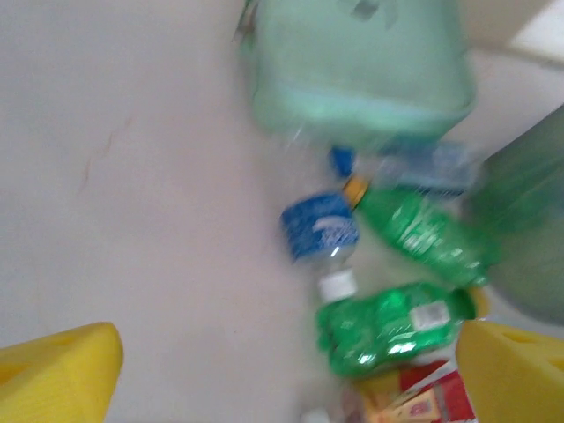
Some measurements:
If a vertical line through the gripper splits the frame and I delete the piece holding the green bottle at (394, 325), is it the left or right piece that gets deleted?
1) right
2) left
1)
Would a small leftward step of the gripper, as seen by the wrist camera, shrink its side-to-side gap to the green bottle at (394, 325)?
1) no
2) yes
1)
